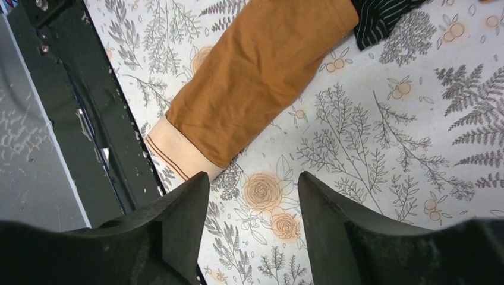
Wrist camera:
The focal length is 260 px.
**In which horizontal direction in the image should the gripper be moved to line up with the black garment at (380, 13)?**
right

**The brown fabric at (258, 68) stays where it is. Does the black garment at (380, 13) need to be moved left or right to reach it?**
left

